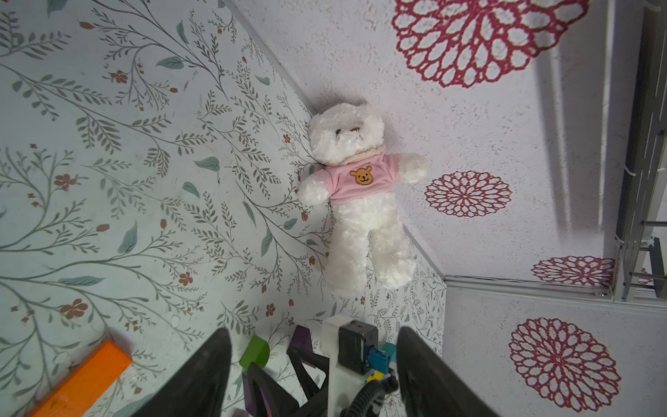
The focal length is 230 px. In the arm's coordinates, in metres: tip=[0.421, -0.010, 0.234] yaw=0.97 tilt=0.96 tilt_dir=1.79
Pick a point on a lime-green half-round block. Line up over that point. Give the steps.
Lime-green half-round block: pixel (255, 353)
Where the gripper would land: (172, 284)
Error right in the image ≈ -0.027 m (measured parallel to the ground, though from here the point appears right of the landing spot)
Error up in the image ≈ 0.001 m
Image right, in the arm's axes = (cos(yaw), sin(yaw)) = (cos(0.97), sin(0.97)) = (0.565, 0.825)
Image up, in the arm's axes = (-sin(yaw), cos(yaw)) = (-0.825, 0.565)
Move = error right × image right + error up × image up = -0.027 × (0.565, 0.825) + 0.001 × (-0.825, 0.565) = (-0.016, -0.022) m
Goal = tip + move = (0.421, -0.010) + (-0.016, -0.022) = (0.405, -0.032) m
Distance to move = √((-0.016)² + (-0.022)²) = 0.027 m
Lined up before the move (within 0.02 m)? 0.027 ≥ 0.02, so no
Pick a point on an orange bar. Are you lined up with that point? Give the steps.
Orange bar: pixel (82, 388)
Where the gripper would land: (172, 284)
Error right in the image ≈ -0.062 m
Error up in the image ≈ -0.072 m
Image right, in the arm's axes = (cos(yaw), sin(yaw)) = (cos(0.97), sin(0.97)) = (0.565, 0.825)
Image up, in the arm's axes = (-sin(yaw), cos(yaw)) = (-0.825, 0.565)
Move = error right × image right + error up × image up = -0.062 × (0.565, 0.825) + (-0.072) × (-0.825, 0.565) = (0.024, -0.092) m
Goal = tip + move = (0.421, -0.010) + (0.024, -0.092) = (0.445, -0.102) m
Distance to move = √(0.024² + (-0.092)²) = 0.095 m
Lined up (within 0.02 m)? 0.095 ≥ 0.02, so no
